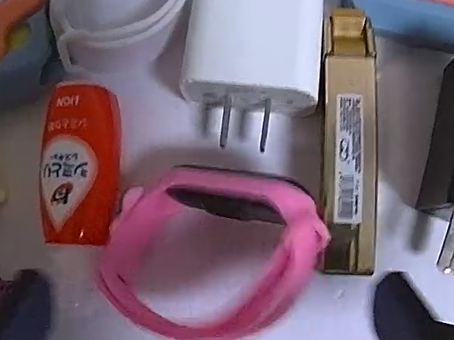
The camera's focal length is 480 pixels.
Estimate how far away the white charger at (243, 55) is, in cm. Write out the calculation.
Real size ~ 4.1 cm
Edges: (184, 51), (321, 62)
Apparent size = sqrt((321 - 184)**2 + (62 - 51)**2) = 137 px
Depth = focal length * real size / apparent size = 480 * 4.1 / 137 = 14.4 cm
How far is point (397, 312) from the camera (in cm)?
9.2
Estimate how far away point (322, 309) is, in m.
0.144
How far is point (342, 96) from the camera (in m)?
0.137
